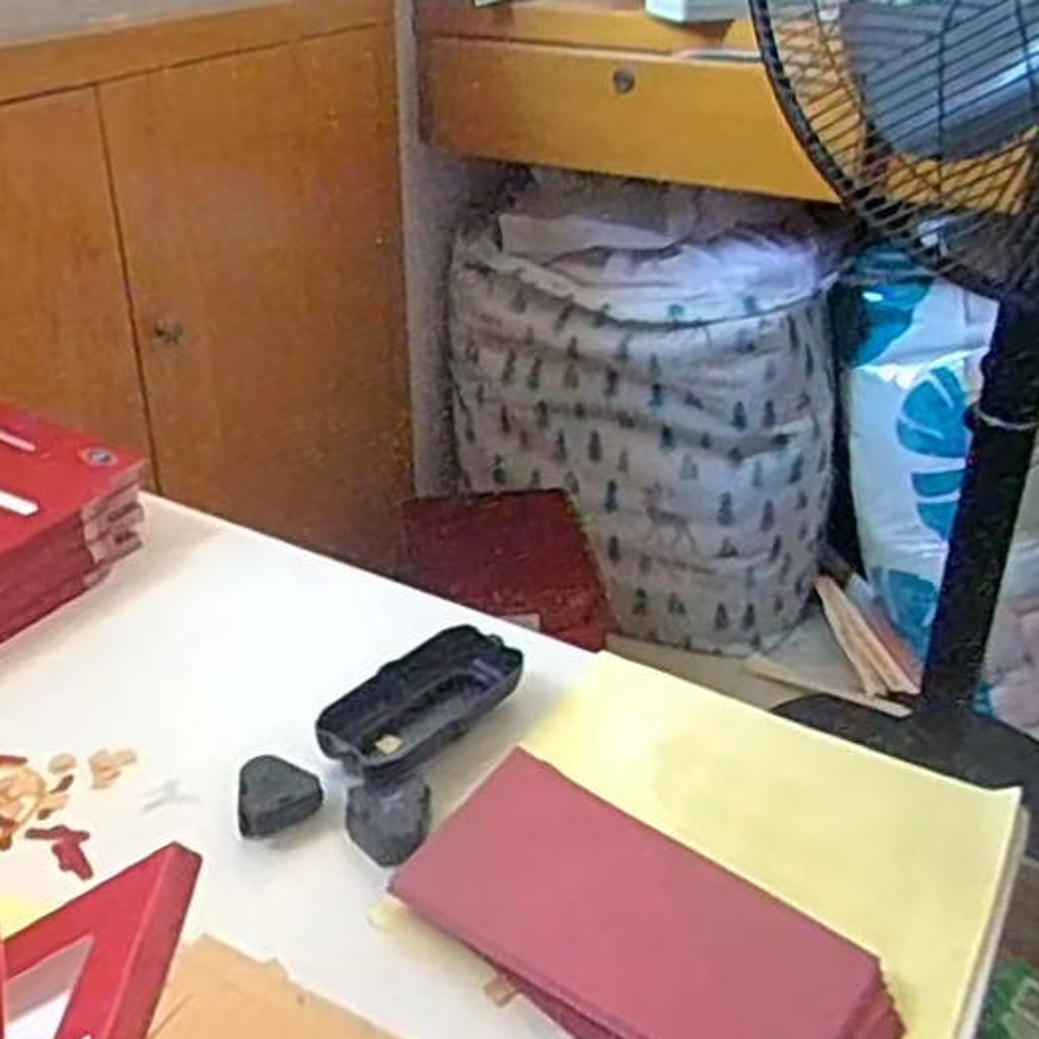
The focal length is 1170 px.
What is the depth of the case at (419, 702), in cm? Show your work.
Edge pixels: (334, 762), (503, 638)
Actual size ~ 10.6 cm
Size in pixels = sqrt((503 - 334)**2 + (762 - 638)**2) = 210 px
Distance from the camera = focal length * actual size / size in pixels = 1170 * 10.6 / 210 = 59.1 cm
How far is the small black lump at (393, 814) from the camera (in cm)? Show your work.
Edge pixels: (388, 779), (388, 868)
Actual size ~ 4.0 cm
Size in pixels = 868 - 779 = 89 px
Distance from the camera = focal length * actual size / size in pixels = 1170 * 4.0 / 89 = 52.6 cm
